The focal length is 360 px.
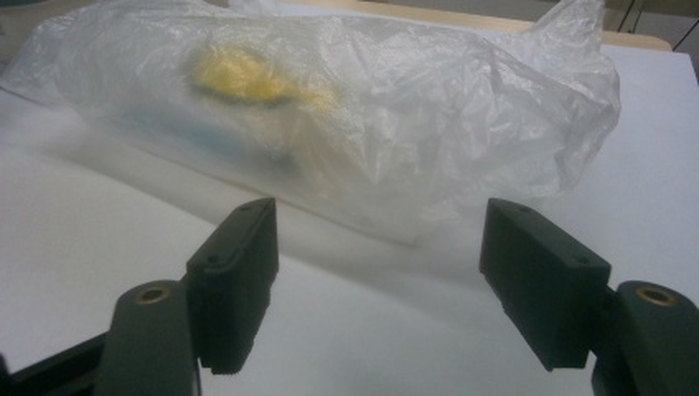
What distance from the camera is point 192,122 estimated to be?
218mm

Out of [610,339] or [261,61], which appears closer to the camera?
[610,339]

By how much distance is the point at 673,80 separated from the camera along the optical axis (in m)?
0.312

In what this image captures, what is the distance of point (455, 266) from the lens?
195 millimetres

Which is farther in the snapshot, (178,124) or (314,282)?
(178,124)

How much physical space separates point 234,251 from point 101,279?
17.5cm

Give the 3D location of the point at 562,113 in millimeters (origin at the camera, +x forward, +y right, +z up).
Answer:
(167, 100, 40)

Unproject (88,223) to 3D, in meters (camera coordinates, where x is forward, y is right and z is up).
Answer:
(0.229, -0.168, -0.016)

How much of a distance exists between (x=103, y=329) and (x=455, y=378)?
174mm

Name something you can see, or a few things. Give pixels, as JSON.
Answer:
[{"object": "bag", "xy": [394, 106]}]

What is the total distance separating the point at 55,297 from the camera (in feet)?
0.636

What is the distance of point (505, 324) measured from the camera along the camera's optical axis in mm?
172

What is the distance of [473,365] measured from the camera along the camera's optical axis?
16.0cm

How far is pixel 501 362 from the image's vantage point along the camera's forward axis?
16.1 centimetres

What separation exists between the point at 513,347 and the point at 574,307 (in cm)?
11.3

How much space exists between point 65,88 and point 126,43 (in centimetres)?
6.3

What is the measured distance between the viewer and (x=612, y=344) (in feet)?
0.206
